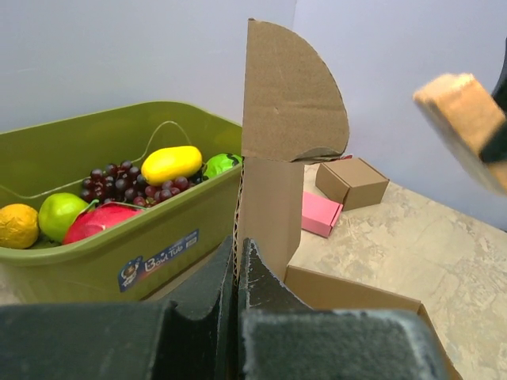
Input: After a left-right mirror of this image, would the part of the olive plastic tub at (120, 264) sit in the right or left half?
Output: Right.
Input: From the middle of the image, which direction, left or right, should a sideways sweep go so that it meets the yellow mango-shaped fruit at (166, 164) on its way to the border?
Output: Left.
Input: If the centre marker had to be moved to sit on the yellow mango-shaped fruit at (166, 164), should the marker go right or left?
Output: Left.
